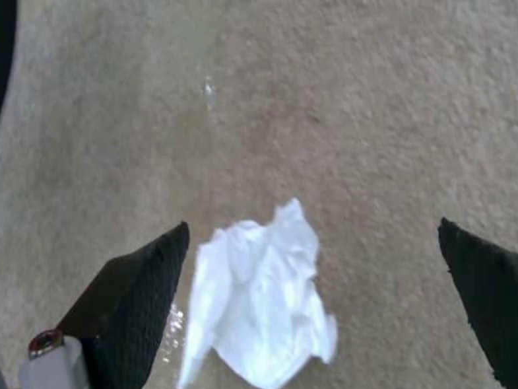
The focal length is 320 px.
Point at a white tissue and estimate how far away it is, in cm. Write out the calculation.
Pixel: (256, 308)
Endpoints: (191, 293), (318, 295)
Span in the image = sqrt((318 - 191)^2 + (295 - 293)^2) = 127 px
True span ≈ 6.7 cm
Depth = focal length * true span / span in the image = 320 * 6.7 / 127 = 16.9 cm
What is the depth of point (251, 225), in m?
0.186
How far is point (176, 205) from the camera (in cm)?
22.9
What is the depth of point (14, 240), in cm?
29.1
